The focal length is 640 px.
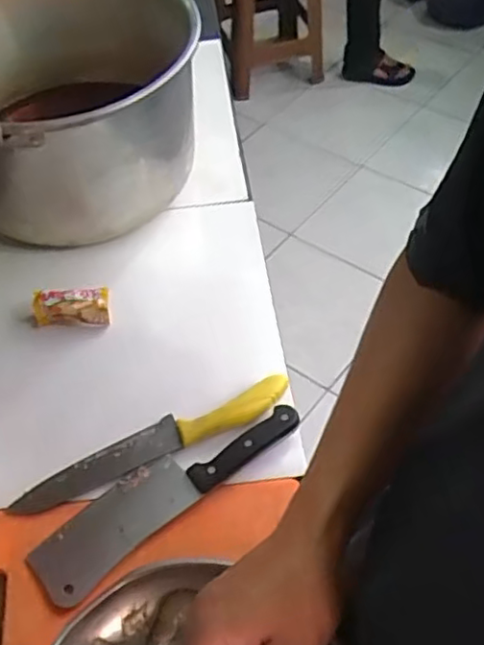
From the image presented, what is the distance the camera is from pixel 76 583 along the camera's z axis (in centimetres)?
54.9

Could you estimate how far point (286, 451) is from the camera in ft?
2.07

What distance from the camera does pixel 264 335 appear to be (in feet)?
2.51

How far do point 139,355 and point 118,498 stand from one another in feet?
0.64

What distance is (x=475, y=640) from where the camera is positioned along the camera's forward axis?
29.9cm

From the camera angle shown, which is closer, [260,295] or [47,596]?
[47,596]

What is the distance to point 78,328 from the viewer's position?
0.74m

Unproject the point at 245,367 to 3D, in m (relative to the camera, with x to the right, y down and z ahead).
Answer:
(0.004, 0.054, 0.762)

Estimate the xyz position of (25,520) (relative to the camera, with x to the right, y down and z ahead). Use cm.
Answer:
(-20.7, 19.0, 58.8)

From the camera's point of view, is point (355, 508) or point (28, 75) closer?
point (355, 508)

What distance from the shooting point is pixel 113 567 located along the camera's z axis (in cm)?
55.2

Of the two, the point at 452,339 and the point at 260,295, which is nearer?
the point at 452,339

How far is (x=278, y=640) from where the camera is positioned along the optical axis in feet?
1.18

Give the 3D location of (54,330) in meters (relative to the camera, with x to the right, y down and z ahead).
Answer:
(-0.221, 0.010, 0.744)

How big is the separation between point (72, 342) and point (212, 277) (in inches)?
7.30

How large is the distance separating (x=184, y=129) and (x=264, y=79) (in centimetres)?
211.5

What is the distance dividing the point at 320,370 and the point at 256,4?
168.8cm

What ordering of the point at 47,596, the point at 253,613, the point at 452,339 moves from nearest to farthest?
the point at 253,613
the point at 452,339
the point at 47,596

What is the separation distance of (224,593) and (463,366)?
0.688 ft

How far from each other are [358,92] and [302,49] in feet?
0.96

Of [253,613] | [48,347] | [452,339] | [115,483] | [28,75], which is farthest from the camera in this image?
[28,75]

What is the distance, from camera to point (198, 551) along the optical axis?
1.879 feet

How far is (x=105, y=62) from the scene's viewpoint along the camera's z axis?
0.95 meters
